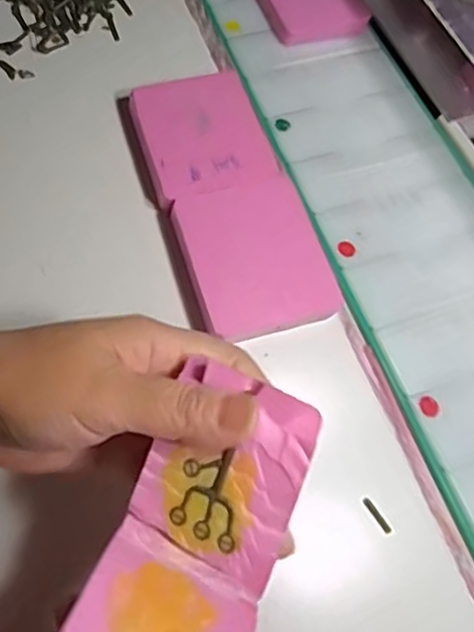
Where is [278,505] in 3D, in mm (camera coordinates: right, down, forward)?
(10, 62, 247)

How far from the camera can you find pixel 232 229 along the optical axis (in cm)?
36.8

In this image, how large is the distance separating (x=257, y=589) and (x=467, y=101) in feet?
1.204

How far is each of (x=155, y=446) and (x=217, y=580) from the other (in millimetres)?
48

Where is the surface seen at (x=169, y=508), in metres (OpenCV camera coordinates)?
(-0.029, 0.067, 0.247)

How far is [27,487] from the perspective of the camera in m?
0.322

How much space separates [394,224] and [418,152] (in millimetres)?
62

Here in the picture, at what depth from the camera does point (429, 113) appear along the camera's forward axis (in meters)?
0.446

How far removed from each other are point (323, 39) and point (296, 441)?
0.318m

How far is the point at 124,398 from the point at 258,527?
6.5cm

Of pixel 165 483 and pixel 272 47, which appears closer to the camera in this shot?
pixel 165 483

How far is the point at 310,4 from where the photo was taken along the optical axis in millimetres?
430

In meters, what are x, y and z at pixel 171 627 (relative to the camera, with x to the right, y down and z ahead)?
(-0.025, 0.093, 0.220)

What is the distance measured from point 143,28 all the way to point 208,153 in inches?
5.24

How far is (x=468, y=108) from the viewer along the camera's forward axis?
45.5 cm

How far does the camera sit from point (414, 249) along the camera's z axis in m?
0.403

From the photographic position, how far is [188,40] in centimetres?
41.7

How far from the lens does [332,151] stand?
0.411m

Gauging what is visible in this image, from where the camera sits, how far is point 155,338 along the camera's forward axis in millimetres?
259
